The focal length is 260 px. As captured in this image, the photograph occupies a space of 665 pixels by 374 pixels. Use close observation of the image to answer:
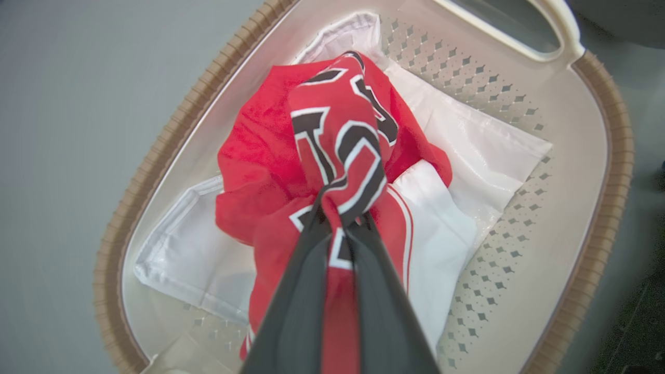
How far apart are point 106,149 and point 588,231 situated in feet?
1.429

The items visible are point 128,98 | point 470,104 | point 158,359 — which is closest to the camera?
point 158,359

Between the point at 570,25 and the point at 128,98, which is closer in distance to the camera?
the point at 570,25

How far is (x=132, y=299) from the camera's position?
5.17 inches

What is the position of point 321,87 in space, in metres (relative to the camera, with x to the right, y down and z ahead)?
(-0.005, -0.041, 0.112)

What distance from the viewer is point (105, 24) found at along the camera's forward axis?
0.981 feet

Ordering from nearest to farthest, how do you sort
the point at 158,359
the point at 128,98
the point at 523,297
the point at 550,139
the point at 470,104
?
the point at 158,359 < the point at 523,297 < the point at 550,139 < the point at 470,104 < the point at 128,98

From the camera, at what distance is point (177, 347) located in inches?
5.56

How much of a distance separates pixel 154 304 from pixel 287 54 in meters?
0.178

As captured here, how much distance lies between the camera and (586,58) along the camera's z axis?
0.472 feet

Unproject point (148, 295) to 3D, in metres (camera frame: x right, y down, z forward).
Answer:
(-0.104, 0.066, 0.139)

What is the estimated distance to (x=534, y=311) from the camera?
0.473ft

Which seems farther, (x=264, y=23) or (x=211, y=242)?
(x=211, y=242)

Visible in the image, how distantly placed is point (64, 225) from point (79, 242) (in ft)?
0.089

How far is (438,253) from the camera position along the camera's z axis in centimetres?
19.1

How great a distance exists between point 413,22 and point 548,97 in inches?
4.35

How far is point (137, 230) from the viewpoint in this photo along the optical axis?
5.33 inches

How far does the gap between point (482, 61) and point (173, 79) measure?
0.317 meters

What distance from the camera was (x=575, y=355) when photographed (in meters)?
0.237

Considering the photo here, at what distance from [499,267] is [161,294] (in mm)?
230

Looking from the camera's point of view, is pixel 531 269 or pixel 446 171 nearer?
pixel 531 269

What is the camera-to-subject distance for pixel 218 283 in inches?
7.00

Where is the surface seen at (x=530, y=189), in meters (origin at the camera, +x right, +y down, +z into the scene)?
(0.155, 0.008, 0.195)
